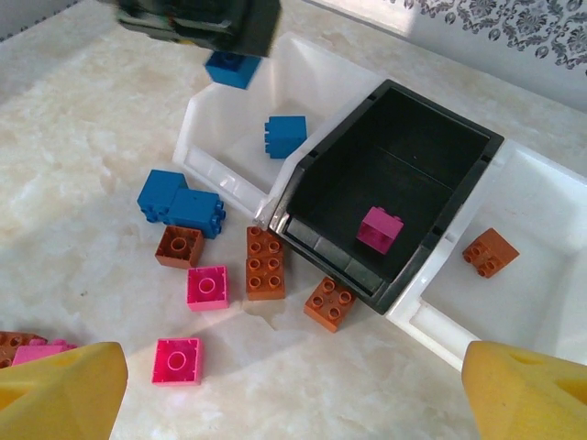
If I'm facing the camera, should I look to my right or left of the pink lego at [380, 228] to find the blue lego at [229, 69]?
Right
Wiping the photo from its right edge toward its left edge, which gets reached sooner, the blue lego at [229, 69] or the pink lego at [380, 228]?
The pink lego
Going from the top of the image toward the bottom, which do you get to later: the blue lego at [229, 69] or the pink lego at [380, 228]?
The pink lego
